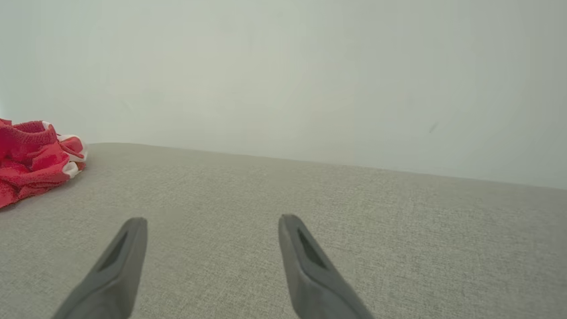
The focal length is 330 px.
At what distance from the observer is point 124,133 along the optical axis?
0.774m

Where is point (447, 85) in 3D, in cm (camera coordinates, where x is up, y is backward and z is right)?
(9.7, -50.9, 21.9)

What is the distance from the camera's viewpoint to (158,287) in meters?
0.206

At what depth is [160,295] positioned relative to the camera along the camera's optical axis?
0.200 meters

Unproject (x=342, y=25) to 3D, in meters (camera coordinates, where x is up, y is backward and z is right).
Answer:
(0.188, -0.530, 0.081)

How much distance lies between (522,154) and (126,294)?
0.559 meters

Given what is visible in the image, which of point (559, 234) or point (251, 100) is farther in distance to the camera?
point (251, 100)

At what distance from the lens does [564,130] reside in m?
0.476

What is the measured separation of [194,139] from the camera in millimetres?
699

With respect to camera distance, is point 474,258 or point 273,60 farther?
point 273,60

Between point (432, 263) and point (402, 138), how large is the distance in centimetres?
34.9

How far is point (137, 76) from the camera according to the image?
0.700m

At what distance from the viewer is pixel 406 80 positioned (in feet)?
1.721

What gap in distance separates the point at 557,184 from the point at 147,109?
0.720 m

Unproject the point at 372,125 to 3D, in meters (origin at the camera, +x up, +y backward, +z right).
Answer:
(0.051, -0.561, 0.137)

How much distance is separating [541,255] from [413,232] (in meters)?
0.078

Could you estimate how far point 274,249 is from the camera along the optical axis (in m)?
0.241

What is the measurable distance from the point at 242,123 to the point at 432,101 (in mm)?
309

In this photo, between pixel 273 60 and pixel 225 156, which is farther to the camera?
pixel 273 60

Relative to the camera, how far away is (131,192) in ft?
1.122

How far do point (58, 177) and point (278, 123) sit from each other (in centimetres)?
37.5

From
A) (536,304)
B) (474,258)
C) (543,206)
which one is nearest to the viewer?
(536,304)

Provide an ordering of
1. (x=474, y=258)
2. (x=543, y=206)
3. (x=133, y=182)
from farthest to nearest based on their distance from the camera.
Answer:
1. (x=133, y=182)
2. (x=543, y=206)
3. (x=474, y=258)
